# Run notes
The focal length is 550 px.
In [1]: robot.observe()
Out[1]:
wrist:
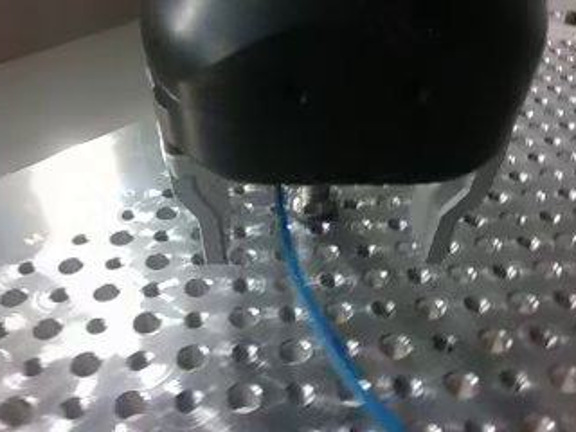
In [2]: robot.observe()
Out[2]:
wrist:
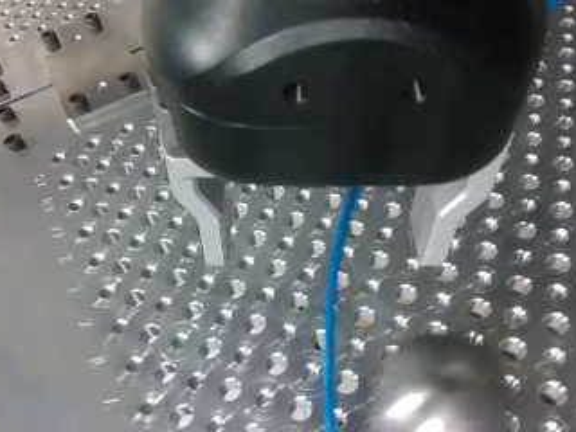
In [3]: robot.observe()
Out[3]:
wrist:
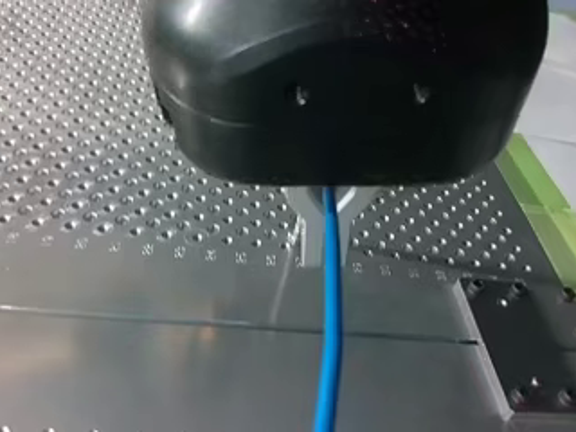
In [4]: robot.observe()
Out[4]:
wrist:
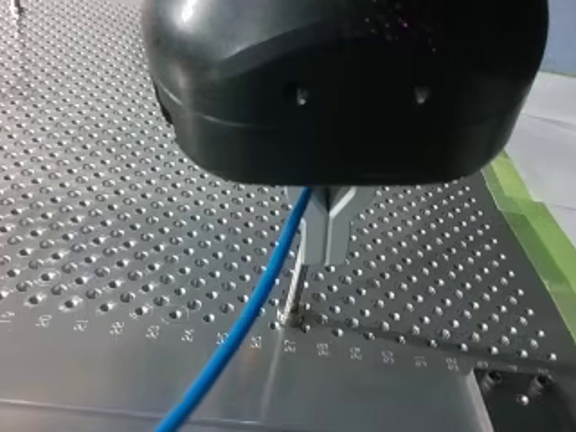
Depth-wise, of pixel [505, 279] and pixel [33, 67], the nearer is pixel [505, 279].
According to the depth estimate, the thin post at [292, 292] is 325 mm from the camera.
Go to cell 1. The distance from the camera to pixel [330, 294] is 172 mm.
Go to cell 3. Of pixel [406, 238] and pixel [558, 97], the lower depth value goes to pixel [406, 238].
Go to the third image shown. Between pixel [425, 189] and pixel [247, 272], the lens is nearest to pixel [247, 272].
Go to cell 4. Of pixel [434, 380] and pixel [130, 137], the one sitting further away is pixel [130, 137].
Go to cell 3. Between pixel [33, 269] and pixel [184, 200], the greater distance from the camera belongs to pixel [184, 200].
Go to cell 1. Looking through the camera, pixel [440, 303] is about 168 mm away.
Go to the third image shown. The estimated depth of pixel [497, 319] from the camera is 351 mm.
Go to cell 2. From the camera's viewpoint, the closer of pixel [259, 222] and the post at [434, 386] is the post at [434, 386].
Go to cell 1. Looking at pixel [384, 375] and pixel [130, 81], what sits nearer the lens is pixel [384, 375].
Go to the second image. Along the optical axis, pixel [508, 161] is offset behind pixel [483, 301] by 43 mm.
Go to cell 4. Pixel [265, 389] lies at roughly 292 mm from the camera.
